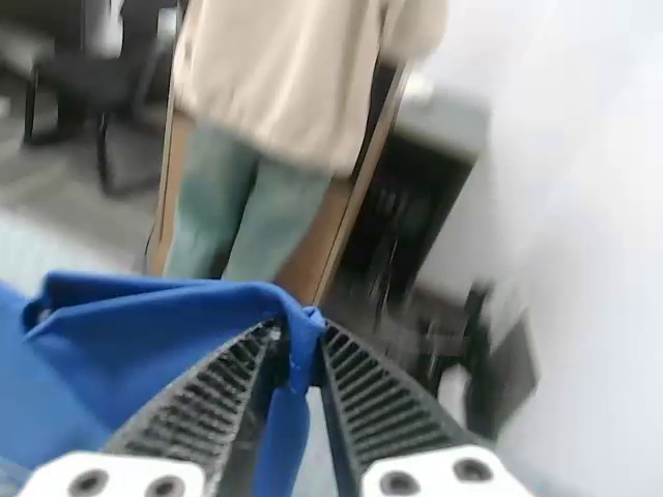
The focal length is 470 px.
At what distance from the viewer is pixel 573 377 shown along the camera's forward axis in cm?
97.7

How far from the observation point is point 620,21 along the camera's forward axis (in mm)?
1228

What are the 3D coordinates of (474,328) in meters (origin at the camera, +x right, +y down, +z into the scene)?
(0.468, 0.270, 1.484)

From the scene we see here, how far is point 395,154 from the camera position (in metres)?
1.495

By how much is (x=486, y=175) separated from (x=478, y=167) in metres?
0.040

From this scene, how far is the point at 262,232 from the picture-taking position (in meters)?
1.022

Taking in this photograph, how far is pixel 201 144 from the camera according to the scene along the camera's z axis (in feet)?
3.120

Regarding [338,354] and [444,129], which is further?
[444,129]

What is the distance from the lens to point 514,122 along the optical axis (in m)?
1.480

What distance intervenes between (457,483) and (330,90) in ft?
2.683

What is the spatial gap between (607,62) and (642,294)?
28.68 inches

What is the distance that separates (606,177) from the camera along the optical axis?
115.3cm

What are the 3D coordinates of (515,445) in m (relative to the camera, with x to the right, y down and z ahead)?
(0.441, 0.473, 1.102)

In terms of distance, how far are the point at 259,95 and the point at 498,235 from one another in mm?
1064

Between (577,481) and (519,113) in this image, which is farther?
(519,113)

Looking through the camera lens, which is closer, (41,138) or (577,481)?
(577,481)

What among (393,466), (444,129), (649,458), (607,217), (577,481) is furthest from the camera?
(444,129)

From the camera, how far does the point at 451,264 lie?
1.754 m

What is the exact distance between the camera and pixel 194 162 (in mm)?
979

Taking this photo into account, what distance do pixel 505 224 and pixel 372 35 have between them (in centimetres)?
97.7

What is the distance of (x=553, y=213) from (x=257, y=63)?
97.9 centimetres

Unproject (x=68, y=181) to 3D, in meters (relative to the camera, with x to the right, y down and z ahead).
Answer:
(-0.986, -0.235, 1.815)

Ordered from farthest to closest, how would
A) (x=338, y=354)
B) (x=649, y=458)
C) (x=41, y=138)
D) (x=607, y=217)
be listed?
(x=41, y=138)
(x=607, y=217)
(x=649, y=458)
(x=338, y=354)
